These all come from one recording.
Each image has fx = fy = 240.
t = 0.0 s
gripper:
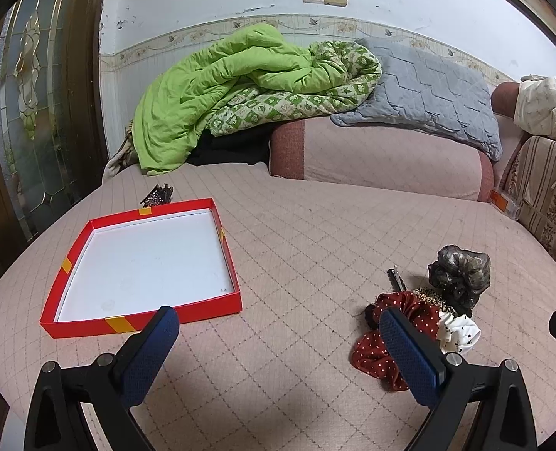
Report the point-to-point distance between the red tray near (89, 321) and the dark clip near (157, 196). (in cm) About 31.8 cm.
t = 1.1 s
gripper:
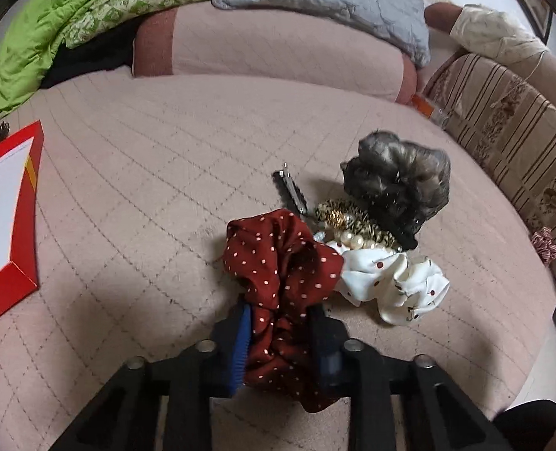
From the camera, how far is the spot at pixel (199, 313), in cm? About 12.1 cm.
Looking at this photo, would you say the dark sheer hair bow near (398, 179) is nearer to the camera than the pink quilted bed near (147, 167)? Yes.
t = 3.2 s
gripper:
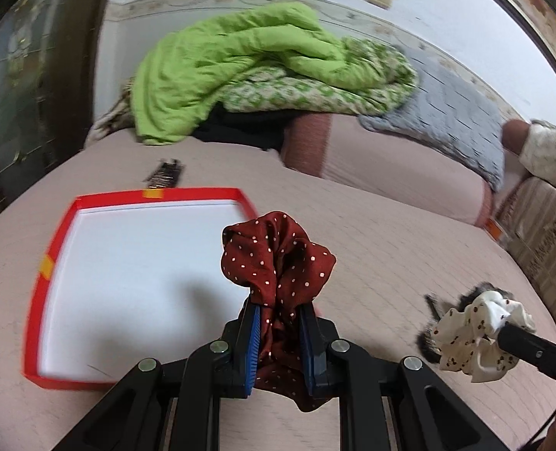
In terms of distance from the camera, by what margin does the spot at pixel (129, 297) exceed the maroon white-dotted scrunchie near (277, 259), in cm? About 7.2 cm.
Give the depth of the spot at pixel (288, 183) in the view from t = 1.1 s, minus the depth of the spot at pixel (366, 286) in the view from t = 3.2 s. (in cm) -8.9 cm.
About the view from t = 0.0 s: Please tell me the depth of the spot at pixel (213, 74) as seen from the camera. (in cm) About 60.5 cm.
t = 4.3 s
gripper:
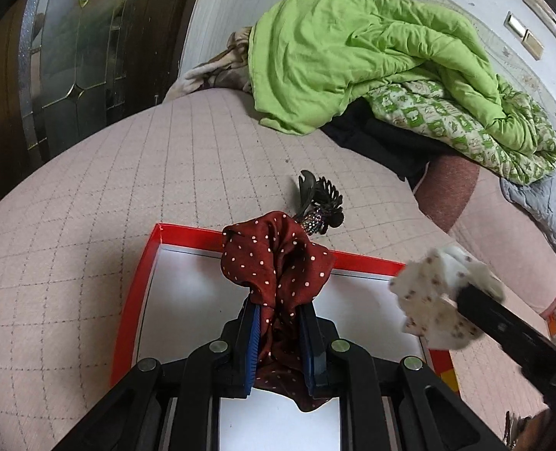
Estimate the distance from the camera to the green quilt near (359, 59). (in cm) About 33.5 cm.
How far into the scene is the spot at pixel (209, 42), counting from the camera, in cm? About 67.4 cm.
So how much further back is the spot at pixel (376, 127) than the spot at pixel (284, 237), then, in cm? About 31.3 cm.
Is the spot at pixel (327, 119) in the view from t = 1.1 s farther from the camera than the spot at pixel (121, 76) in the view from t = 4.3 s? No.
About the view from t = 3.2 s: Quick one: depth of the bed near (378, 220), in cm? About 46.5 cm.
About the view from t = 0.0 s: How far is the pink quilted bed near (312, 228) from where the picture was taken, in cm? About 41.2 cm.
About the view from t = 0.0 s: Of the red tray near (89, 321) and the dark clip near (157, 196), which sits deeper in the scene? The dark clip.
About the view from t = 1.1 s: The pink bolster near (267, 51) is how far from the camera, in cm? About 43.3 cm.
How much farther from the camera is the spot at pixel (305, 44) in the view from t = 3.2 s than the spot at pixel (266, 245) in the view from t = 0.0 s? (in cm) 13.5 cm.
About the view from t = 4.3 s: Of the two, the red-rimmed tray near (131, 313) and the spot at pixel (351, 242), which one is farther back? The spot at pixel (351, 242).
